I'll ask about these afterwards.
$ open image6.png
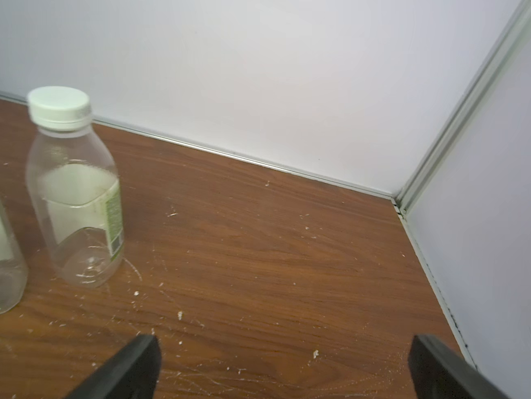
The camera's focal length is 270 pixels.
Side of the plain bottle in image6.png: left.
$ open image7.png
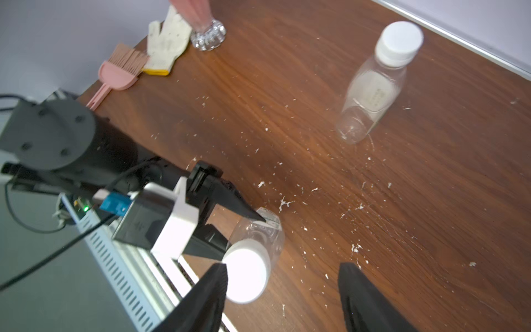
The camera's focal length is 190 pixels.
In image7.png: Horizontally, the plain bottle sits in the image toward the right.
